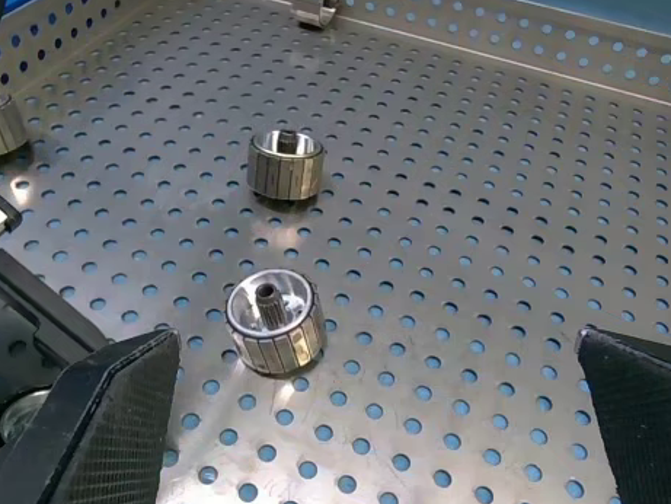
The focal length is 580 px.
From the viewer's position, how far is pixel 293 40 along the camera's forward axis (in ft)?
1.295

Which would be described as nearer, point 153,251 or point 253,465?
point 253,465

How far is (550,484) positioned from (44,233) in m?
0.226

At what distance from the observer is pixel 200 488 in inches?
7.09

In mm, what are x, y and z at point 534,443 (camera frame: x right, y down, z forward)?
(71, 69, 206)

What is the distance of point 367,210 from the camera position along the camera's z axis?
0.282m

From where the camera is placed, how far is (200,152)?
30.1 centimetres

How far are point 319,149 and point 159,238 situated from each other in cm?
8.3

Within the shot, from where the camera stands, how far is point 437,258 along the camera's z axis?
264mm

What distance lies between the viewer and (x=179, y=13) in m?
0.404

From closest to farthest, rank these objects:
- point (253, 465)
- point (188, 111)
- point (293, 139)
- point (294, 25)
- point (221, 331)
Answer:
1. point (253, 465)
2. point (221, 331)
3. point (293, 139)
4. point (188, 111)
5. point (294, 25)

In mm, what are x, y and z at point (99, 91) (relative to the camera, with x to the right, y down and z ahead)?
(-135, -91, 327)

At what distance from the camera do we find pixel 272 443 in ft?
0.639

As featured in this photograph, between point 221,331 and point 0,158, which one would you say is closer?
point 221,331

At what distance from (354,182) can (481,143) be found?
0.084 m

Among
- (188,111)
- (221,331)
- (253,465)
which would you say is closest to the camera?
(253,465)

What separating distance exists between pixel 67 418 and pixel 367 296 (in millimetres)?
185

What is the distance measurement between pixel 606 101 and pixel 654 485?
350mm

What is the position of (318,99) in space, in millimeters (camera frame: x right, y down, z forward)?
(-11, -89, 345)

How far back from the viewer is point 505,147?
0.329m

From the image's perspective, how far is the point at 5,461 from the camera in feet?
0.194

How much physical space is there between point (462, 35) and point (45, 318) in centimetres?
34.3

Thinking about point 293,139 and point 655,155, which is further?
point 655,155
